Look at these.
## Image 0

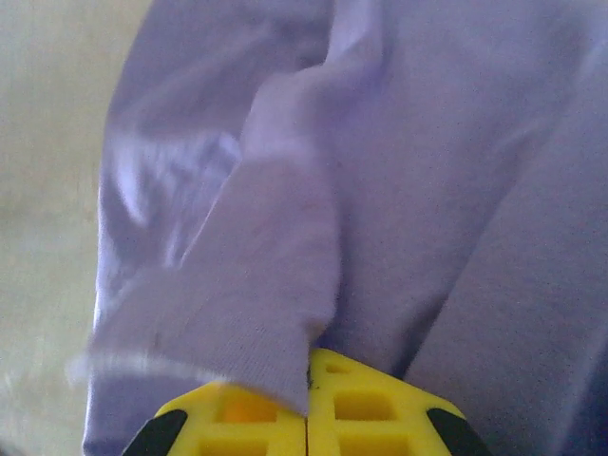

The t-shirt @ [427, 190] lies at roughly fourteen centimetres from the camera.
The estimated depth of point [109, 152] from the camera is eighteen centimetres.
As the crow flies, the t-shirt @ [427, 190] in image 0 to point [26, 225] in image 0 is twenty-two centimetres.
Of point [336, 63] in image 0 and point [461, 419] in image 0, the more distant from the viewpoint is point [336, 63] in image 0.
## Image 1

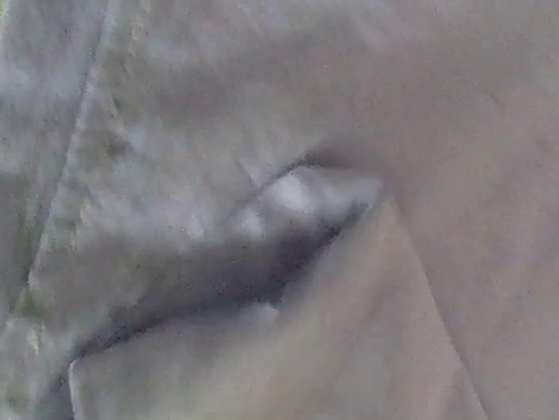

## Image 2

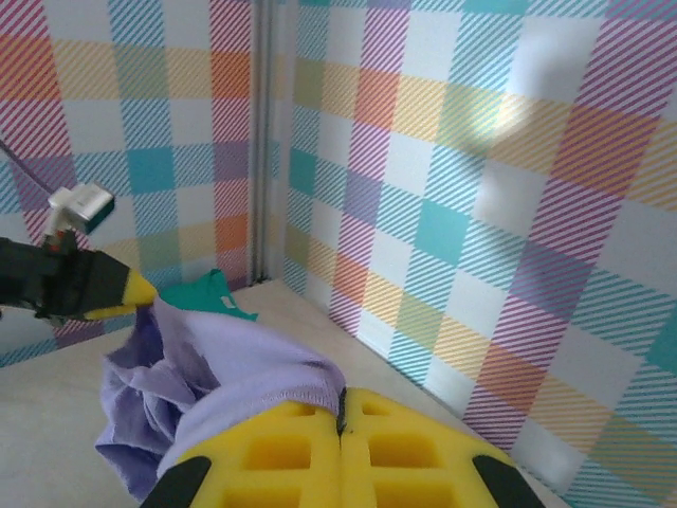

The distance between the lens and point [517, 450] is sixty-five centimetres.
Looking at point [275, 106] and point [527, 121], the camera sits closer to point [527, 121].
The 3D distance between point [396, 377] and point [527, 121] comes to forty-nine centimetres.
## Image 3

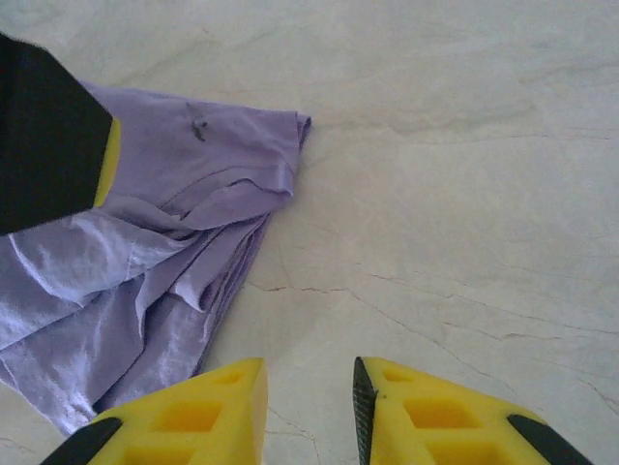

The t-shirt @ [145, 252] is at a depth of twenty-three centimetres.
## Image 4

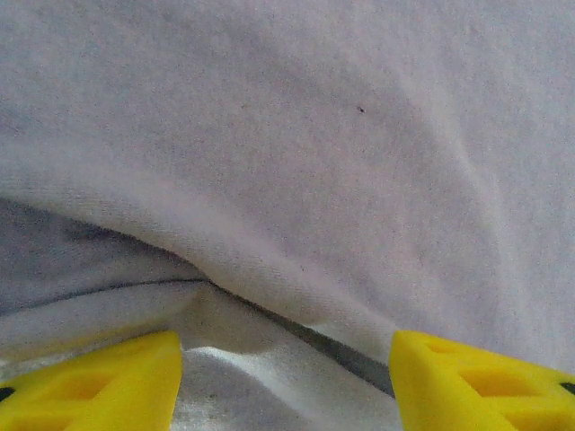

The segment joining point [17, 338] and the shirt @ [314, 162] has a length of nine centimetres.
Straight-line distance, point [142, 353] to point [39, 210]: four centimetres.
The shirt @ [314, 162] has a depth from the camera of eleven centimetres.
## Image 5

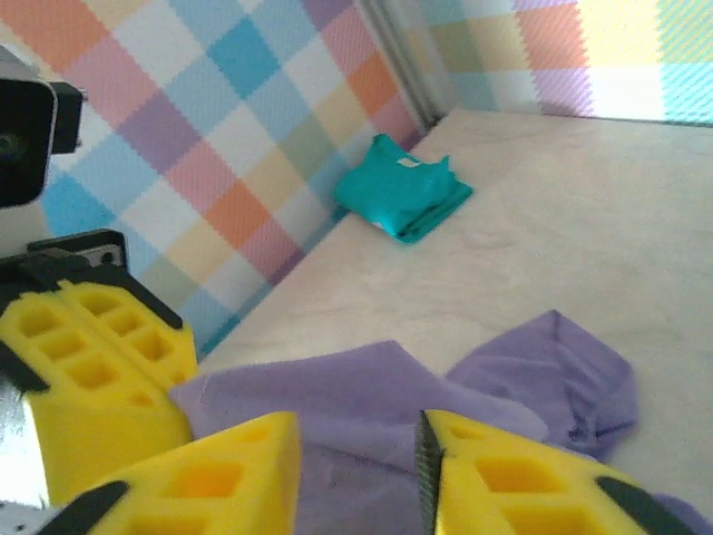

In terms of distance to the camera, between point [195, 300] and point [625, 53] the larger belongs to point [195, 300].
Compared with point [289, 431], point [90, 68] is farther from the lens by forty-eight centimetres.
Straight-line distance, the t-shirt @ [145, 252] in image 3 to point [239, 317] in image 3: seven centimetres.
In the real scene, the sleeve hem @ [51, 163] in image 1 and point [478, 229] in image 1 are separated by ten centimetres, point to point.
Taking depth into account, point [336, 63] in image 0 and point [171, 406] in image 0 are thirteen centimetres apart.
